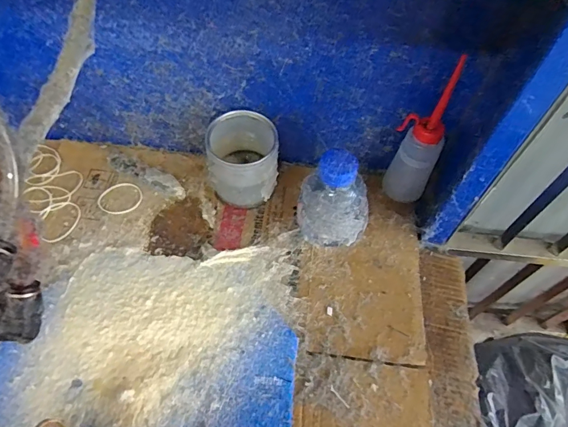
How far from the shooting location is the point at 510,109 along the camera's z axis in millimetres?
317

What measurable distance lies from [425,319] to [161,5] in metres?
0.420

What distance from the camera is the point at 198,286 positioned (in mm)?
441

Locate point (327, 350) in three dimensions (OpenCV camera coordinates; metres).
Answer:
(0.044, 0.140, 0.414)

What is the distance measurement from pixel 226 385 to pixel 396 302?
0.201m

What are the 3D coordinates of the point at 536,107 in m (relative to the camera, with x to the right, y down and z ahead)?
(0.196, -0.082, 0.313)

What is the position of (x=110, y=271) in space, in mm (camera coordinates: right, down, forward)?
(-193, 64, 448)

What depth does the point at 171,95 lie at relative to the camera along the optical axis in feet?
1.545

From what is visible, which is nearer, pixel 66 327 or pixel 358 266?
pixel 66 327

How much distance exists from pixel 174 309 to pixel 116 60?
0.902 feet

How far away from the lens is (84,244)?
46.9 centimetres

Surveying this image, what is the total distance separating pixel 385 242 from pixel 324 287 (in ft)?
0.316

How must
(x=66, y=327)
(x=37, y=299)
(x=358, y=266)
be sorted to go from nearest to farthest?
(x=37, y=299) → (x=66, y=327) → (x=358, y=266)

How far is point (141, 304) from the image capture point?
42.4 cm

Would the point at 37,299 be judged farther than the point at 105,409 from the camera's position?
No

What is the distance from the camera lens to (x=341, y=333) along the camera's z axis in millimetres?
424

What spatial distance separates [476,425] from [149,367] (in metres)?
0.324

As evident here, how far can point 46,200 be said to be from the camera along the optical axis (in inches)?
19.49

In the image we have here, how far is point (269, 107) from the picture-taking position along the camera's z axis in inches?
18.63

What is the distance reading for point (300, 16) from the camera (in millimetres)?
381

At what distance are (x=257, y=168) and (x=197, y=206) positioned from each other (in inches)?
4.08

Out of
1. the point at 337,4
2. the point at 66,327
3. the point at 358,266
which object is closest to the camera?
the point at 337,4
